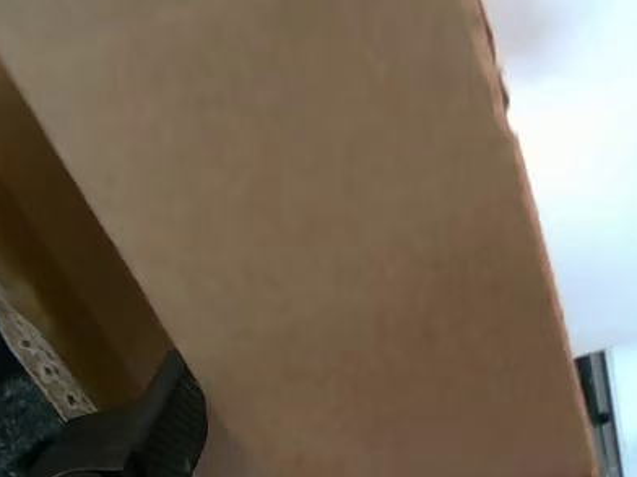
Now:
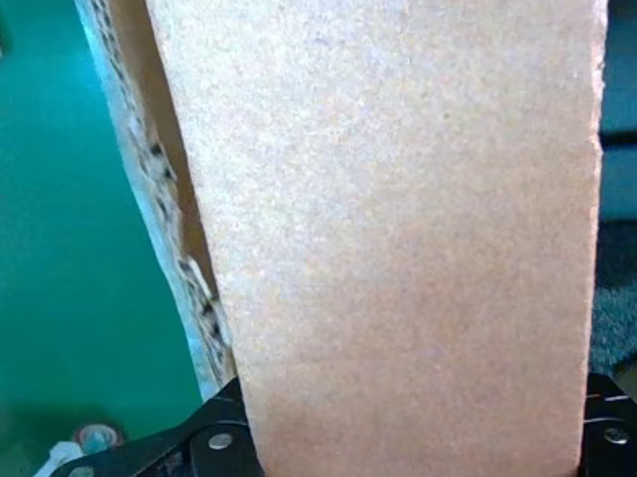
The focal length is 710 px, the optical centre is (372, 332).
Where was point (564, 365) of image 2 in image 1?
moved
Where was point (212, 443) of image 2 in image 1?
on the gripper
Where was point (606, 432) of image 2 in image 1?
on the gripper
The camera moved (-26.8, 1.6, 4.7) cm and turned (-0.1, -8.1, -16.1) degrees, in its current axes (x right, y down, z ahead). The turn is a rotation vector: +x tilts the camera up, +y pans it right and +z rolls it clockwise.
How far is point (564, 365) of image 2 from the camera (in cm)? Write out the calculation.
Same point in image 1: it moved, so can't triangulate
Depth by eye ≈ 11.0 cm
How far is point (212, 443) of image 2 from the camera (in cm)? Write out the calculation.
Same point in image 1: it moves with the camera, so can't triangulate
Depth by eye ≈ 12.4 cm
